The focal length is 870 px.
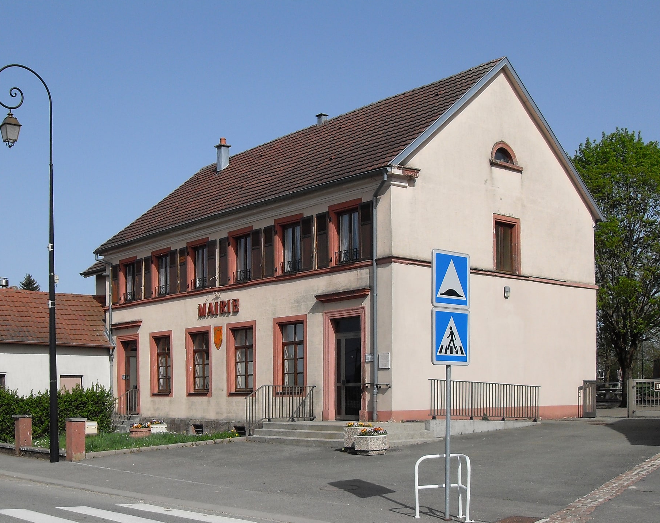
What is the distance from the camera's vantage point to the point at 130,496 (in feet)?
44.7

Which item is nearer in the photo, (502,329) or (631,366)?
(502,329)

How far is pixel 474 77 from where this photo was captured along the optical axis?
79.3ft

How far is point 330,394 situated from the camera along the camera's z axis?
2273 cm

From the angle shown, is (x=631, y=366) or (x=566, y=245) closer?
(x=566, y=245)

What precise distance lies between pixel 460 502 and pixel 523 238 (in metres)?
15.2

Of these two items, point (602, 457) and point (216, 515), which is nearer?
point (216, 515)

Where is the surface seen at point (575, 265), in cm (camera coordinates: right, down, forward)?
(748, 13, 2654)

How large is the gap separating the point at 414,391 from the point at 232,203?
931 cm

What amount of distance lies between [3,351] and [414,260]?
1617 cm

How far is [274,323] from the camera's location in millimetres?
24790

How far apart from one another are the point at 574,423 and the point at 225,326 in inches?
421

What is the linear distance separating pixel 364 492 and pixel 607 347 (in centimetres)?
3581

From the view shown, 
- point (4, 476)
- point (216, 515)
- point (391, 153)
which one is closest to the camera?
point (216, 515)

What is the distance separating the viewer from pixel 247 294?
1025 inches

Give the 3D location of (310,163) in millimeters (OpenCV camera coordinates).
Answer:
(-586, -2913, 25705)

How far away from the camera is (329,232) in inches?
911

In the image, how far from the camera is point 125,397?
31629mm

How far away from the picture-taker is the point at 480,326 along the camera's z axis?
2298 cm

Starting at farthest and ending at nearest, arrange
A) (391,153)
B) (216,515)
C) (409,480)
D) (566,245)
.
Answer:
(566,245) → (391,153) → (409,480) → (216,515)

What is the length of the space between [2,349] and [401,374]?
15844 mm

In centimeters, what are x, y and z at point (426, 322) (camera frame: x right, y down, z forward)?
(245, 154, 2197)

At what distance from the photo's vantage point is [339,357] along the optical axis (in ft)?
75.1
